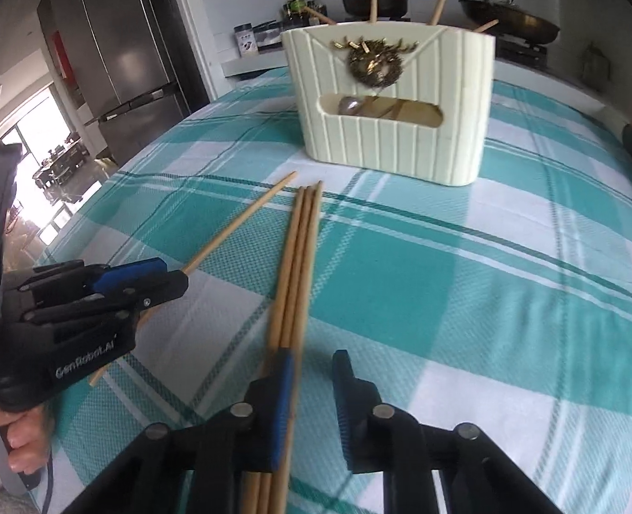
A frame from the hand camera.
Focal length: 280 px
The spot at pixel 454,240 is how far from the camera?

approx. 0.166 meters

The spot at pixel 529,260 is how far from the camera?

approx. 0.146 meters

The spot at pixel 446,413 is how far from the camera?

approx. 0.101 meters

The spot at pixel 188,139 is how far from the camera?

approx. 0.375 meters

